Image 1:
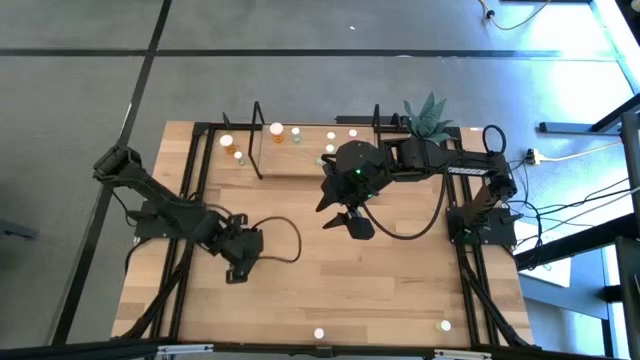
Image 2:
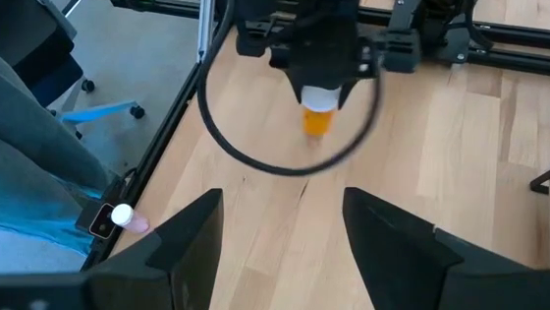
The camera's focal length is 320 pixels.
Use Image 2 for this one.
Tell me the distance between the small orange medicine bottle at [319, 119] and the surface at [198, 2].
40.9 centimeters
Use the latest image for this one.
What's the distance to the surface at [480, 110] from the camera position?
48.2 centimeters
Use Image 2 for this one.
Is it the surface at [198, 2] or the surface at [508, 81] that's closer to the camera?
the surface at [508, 81]
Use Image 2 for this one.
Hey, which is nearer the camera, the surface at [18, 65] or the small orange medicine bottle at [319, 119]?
the small orange medicine bottle at [319, 119]
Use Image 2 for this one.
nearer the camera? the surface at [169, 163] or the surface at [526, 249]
the surface at [526, 249]
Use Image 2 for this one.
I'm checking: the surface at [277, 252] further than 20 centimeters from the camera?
yes
